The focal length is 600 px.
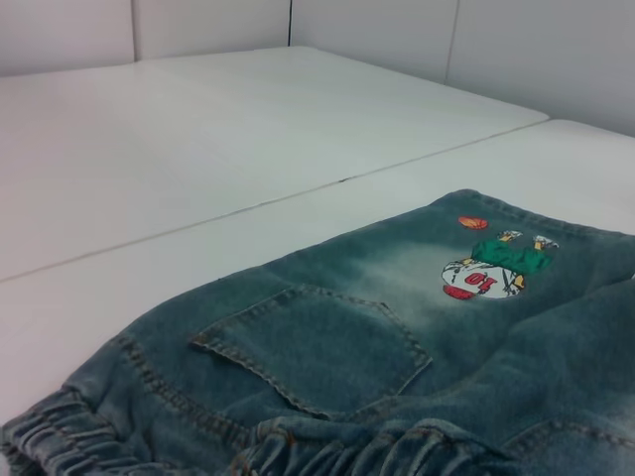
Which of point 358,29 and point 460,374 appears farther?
point 358,29

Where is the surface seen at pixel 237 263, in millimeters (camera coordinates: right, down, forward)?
(-59, 18, 488)

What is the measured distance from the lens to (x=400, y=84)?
108.0cm

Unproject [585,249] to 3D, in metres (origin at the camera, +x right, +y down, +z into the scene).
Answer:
(0.246, 0.007, 0.545)

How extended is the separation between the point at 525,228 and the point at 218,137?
0.385 metres

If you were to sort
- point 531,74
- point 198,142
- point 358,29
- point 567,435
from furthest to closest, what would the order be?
point 358,29
point 531,74
point 198,142
point 567,435

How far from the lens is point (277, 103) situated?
916mm

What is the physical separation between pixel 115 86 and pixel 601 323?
0.776m

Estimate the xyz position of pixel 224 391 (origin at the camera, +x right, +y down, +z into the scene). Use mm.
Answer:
(-48, 85, 342)

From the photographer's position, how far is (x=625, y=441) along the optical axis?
0.337 meters

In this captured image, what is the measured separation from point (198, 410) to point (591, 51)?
881 mm

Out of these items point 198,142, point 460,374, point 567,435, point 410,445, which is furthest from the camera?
point 198,142

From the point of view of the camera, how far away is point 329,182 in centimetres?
65.5

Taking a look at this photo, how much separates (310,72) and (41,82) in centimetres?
45.6

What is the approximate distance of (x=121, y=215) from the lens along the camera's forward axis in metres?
0.548

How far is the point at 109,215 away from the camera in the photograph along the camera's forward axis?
546 mm

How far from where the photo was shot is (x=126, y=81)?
38.02 inches

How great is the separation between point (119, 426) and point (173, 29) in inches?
36.95

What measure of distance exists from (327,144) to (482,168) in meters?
0.192

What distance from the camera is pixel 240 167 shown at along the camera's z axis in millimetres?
676

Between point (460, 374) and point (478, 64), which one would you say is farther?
point (478, 64)

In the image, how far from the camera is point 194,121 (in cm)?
80.7
